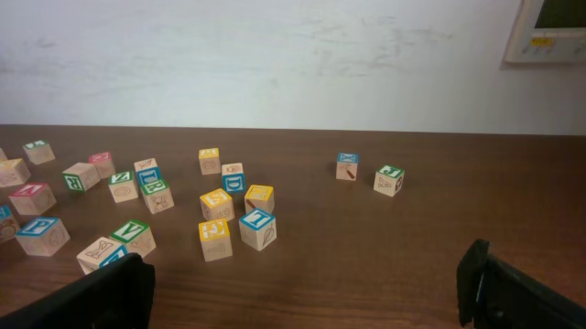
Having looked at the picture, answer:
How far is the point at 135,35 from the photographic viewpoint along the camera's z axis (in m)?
0.56

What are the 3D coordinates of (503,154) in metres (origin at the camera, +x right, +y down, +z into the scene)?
(0.377, -0.015, 0.521)

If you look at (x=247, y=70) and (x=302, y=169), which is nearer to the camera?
(x=302, y=169)

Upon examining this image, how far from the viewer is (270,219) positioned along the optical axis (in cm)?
33.3

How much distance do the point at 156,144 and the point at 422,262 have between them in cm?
50.0

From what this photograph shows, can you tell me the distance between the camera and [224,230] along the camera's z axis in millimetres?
316

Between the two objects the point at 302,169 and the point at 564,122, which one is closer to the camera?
the point at 302,169

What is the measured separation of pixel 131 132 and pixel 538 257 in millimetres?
705

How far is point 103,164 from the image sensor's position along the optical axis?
460 mm

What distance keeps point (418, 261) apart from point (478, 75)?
41.2 centimetres

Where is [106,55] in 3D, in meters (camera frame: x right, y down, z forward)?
(-0.365, -0.215, 0.584)

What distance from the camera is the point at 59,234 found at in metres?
0.34

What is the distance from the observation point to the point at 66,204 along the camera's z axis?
1.356 ft

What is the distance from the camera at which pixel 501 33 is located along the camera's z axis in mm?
506

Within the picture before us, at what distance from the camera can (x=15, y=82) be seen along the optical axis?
2.072 feet

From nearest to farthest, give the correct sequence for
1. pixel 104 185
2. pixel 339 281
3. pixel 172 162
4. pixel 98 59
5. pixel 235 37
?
pixel 339 281 → pixel 104 185 → pixel 172 162 → pixel 235 37 → pixel 98 59

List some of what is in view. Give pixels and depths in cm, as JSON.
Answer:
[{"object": "wall panel", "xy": [547, 26], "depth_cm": 48.0}]

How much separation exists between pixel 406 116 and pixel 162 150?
48.2cm
